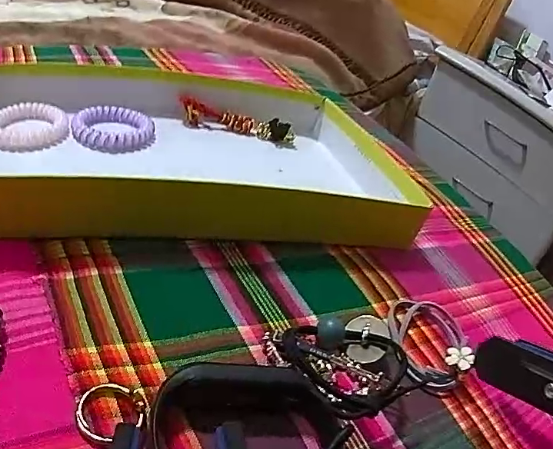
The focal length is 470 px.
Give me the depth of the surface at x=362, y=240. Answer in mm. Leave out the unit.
267

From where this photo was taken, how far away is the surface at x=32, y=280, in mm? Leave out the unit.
169

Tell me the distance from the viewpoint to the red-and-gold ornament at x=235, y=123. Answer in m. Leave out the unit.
0.337

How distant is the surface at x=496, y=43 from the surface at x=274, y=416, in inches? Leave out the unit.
52.1

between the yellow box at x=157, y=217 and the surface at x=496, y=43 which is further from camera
surface at x=496, y=43

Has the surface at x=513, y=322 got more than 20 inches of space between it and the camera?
no

